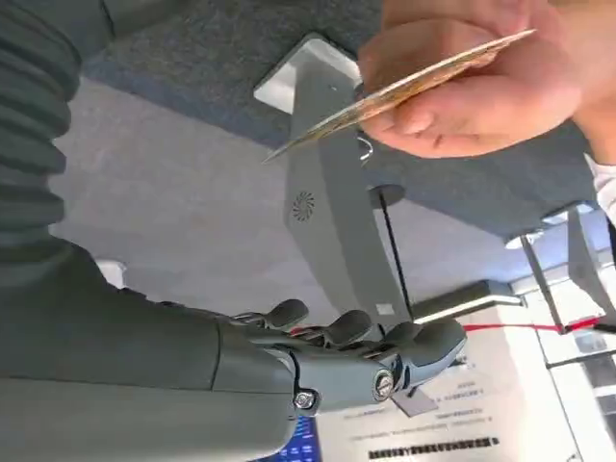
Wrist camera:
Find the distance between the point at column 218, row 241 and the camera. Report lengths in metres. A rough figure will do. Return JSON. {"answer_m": 2.58}
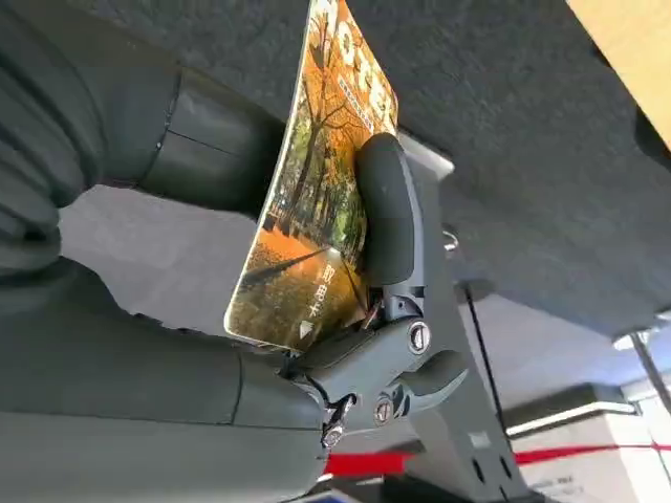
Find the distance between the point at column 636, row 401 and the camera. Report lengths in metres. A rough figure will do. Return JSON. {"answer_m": 4.70}
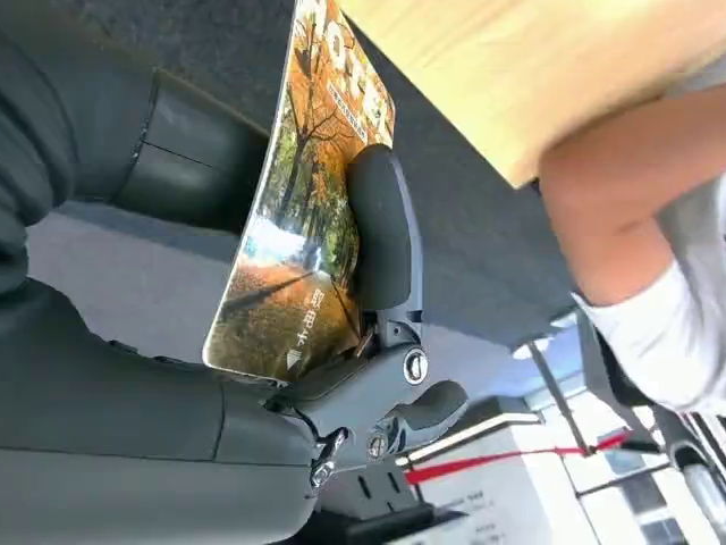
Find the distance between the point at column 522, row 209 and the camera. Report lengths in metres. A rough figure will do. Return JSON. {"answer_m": 2.06}
